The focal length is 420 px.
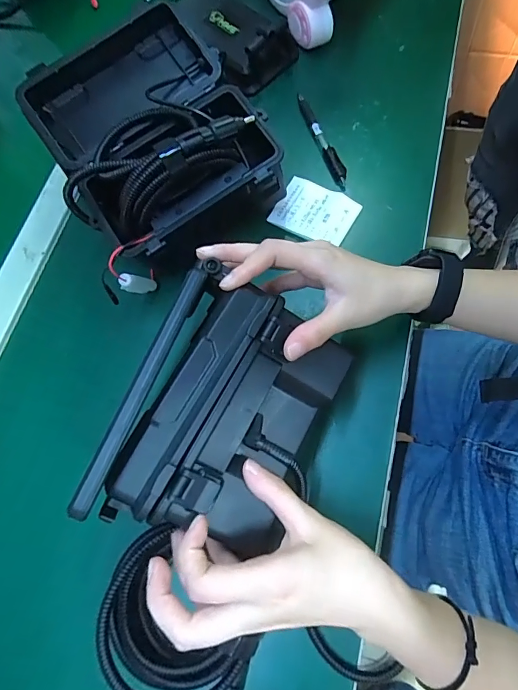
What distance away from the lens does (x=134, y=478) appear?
0.281 m

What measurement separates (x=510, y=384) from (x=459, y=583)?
0.229 meters

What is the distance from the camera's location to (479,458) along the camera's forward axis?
46.4 centimetres

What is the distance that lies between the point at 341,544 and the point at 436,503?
274 millimetres

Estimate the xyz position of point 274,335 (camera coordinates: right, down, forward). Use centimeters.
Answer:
(1.3, -0.7, 29.7)

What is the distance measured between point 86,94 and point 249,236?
21.3 cm

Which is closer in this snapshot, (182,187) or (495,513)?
(182,187)

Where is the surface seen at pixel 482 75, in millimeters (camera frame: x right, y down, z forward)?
(610, -737, 1016)

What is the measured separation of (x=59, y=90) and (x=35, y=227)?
14.7 cm

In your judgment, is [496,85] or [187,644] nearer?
[187,644]

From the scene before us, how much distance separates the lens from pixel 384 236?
447mm

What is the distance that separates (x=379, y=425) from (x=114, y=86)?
0.431m

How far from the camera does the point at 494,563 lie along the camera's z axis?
425 mm

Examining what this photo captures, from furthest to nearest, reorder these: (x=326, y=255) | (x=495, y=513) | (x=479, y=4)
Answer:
(x=479, y=4) → (x=495, y=513) → (x=326, y=255)

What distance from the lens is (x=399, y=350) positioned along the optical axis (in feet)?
1.336

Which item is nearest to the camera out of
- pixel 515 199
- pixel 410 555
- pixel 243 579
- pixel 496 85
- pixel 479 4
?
pixel 243 579

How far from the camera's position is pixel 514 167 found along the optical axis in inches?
21.46

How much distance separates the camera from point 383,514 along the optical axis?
366mm

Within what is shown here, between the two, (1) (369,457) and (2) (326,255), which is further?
(1) (369,457)

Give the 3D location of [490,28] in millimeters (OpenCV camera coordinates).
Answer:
(537, -734, 852)

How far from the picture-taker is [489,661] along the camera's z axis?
0.282 m

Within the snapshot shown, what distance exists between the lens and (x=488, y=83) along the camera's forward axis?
1.037 meters

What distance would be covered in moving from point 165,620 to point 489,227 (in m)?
0.772
